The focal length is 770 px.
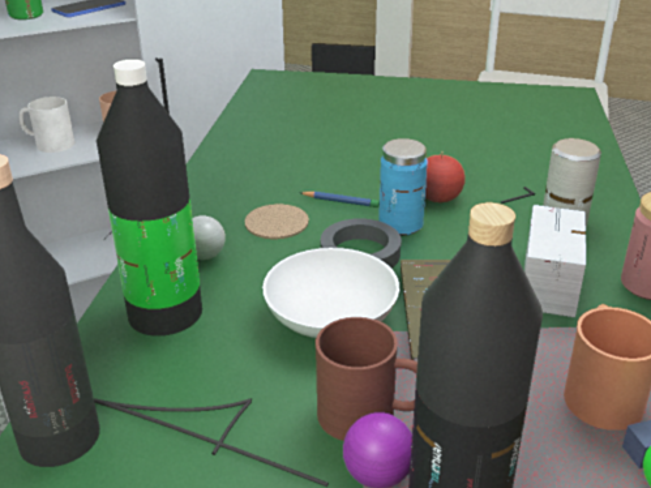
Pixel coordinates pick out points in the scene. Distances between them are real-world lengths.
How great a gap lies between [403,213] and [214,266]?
0.266 meters

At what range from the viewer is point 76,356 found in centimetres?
70.7

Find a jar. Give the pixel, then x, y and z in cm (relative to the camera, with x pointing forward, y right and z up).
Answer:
(403, 185), at (102.9, 10.6, 7.9)

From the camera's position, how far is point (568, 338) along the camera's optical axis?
0.883m

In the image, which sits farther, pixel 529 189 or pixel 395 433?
pixel 529 189

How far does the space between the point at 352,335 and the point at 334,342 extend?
0.020m

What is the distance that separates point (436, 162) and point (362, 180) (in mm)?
144

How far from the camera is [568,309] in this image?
91.5cm

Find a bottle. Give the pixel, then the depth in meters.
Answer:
[29, 326], 0.654 meters

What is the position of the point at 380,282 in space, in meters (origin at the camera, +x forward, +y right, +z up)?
(0.939, 0.068, -0.047)

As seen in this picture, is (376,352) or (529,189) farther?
(529,189)

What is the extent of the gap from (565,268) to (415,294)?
0.594ft

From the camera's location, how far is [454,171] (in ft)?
3.668

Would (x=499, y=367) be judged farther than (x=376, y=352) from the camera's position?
No

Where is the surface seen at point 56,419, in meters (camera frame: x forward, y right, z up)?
(0.713, -0.244, -0.159)

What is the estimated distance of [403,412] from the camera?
78.8 centimetres

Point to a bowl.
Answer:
(329, 289)

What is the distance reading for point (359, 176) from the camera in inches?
48.46

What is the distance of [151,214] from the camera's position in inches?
32.05

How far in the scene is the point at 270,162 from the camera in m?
1.276
